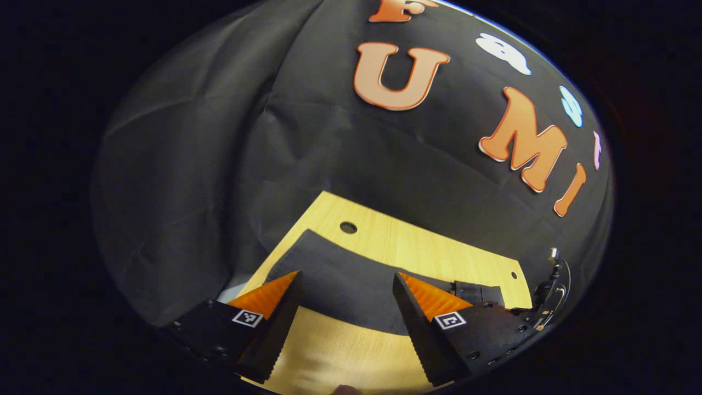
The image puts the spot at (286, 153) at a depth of 25.8 inches.
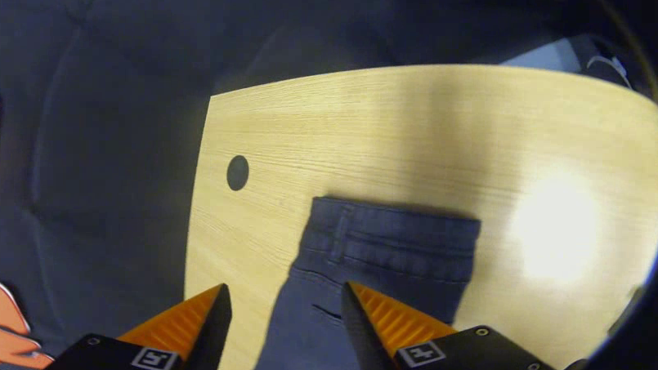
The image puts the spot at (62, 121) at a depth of 7.8 inches.
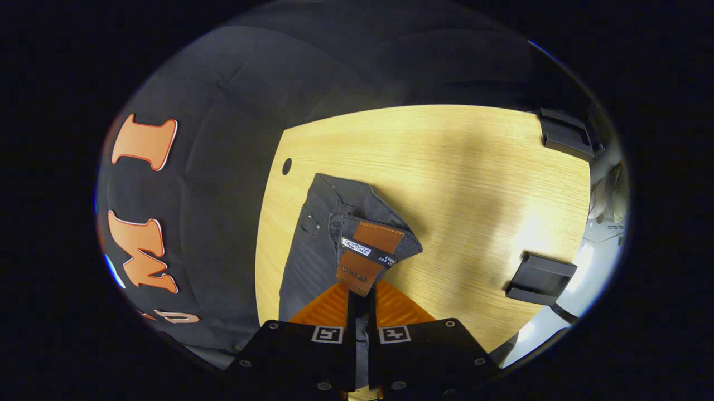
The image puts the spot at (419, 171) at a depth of 8.9 inches.
